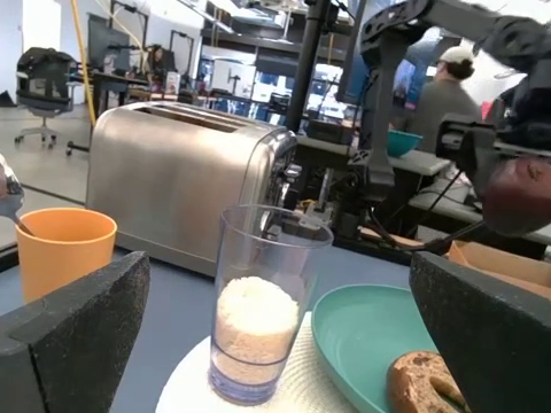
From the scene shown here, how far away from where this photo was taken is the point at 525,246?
0.933m

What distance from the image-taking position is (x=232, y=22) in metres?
4.074

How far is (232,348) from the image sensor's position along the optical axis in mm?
289

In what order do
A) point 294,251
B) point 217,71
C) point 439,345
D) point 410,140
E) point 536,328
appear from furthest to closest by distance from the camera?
point 217,71
point 410,140
point 294,251
point 439,345
point 536,328

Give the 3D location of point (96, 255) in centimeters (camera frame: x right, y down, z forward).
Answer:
(-15.0, 4.1, 30.0)

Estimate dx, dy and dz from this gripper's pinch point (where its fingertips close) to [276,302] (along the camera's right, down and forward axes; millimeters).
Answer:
(-2, 51, 164)

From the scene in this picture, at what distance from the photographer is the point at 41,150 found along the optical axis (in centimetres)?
349.4

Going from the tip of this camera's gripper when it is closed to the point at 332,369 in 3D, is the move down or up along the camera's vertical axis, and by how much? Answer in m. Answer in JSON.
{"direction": "down", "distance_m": 0.120}

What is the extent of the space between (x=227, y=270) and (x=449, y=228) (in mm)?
854

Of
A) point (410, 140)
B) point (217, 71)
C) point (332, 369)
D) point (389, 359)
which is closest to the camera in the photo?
point (332, 369)

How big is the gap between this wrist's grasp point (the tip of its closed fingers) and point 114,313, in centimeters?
4.8

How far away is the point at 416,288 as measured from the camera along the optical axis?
108mm

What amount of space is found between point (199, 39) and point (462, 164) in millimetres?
4249

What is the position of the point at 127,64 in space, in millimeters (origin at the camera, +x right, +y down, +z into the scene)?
(-1430, -1371, 3481)

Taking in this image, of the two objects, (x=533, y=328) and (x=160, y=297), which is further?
(x=160, y=297)

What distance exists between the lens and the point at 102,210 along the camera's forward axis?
0.476 m

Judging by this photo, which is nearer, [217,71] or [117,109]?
[117,109]

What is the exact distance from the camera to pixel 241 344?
0.937 feet

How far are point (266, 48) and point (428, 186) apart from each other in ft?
11.523

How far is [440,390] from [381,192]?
401 millimetres

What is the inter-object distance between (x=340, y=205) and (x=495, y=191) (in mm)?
355

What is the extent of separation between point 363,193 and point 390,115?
14.3 cm

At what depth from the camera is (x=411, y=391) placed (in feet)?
0.998

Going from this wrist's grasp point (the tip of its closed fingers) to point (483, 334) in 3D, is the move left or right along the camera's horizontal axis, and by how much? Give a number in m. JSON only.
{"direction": "right", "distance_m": 0.043}

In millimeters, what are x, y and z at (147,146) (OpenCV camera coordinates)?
(-159, -74, 448)

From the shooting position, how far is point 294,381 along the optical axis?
1.132 ft

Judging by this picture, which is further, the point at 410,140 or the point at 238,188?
the point at 410,140
